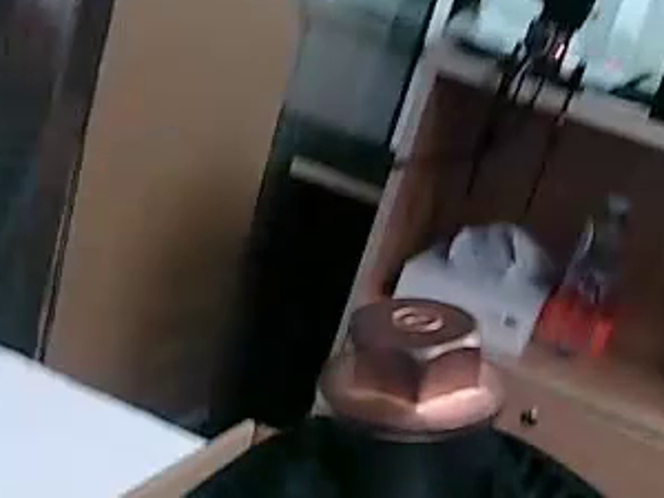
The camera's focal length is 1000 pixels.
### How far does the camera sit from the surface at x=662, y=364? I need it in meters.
1.392m

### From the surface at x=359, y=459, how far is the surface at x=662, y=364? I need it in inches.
53.6in

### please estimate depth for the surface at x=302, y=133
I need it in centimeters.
190.1cm

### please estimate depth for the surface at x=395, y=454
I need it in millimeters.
120mm

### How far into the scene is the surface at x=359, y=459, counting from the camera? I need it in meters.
0.123m

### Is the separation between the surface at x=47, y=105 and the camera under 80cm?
no

